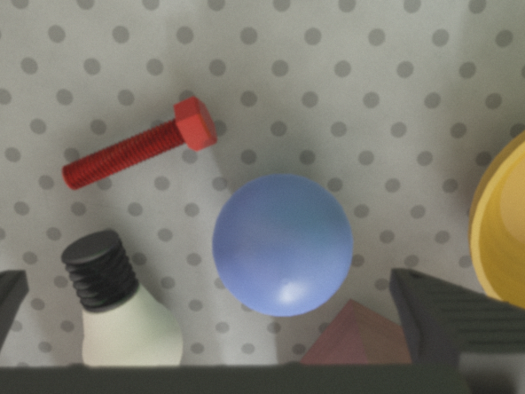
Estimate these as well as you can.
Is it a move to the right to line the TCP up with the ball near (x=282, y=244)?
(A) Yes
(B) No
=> (A) Yes
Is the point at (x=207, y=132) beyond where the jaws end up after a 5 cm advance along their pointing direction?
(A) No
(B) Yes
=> (B) Yes
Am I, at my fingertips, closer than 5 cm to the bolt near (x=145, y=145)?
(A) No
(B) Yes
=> (A) No
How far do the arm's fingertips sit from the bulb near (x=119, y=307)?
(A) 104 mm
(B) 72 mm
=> (A) 104 mm
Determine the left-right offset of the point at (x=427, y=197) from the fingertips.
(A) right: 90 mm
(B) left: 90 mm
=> (A) right: 90 mm
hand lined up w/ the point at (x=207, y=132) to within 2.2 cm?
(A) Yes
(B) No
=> (A) Yes
